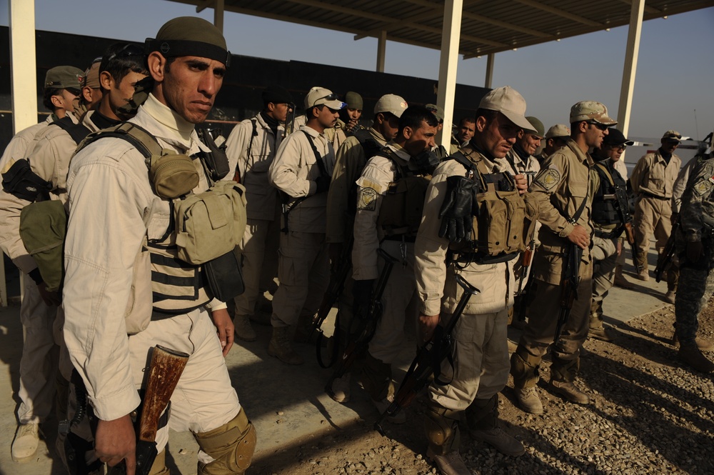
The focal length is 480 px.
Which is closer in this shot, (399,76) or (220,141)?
(220,141)

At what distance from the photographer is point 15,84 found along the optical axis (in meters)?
3.61

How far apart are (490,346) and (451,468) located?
2.26 ft

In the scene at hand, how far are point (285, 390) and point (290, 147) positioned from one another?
1841mm

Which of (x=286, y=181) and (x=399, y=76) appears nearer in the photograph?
(x=286, y=181)

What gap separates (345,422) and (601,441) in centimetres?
165

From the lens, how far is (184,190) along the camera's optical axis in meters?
1.48

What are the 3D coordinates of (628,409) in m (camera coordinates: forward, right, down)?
(3.50, 1.99, 1.26)

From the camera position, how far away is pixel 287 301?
3.83 metres

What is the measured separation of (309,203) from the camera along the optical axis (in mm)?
3861

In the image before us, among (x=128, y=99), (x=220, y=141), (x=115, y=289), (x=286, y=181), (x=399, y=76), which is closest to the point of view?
(x=115, y=289)

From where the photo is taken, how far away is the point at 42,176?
2352mm

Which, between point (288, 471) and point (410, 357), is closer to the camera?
point (288, 471)

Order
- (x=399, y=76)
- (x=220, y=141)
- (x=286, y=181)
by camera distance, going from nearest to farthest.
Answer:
(x=286, y=181) < (x=220, y=141) < (x=399, y=76)

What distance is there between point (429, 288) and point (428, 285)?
0.02m

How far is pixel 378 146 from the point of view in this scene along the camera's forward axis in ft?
12.0

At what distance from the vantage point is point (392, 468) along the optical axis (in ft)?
8.70

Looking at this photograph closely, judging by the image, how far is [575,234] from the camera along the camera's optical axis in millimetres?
3354

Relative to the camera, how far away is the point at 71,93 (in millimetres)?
3250

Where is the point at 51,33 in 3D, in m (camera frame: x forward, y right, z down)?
(5.81, -3.73, -2.49)

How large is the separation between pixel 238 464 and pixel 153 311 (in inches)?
26.0

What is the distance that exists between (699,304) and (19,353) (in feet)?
18.6

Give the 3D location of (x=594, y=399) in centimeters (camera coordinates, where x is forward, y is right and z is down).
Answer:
(360, 179, 122)
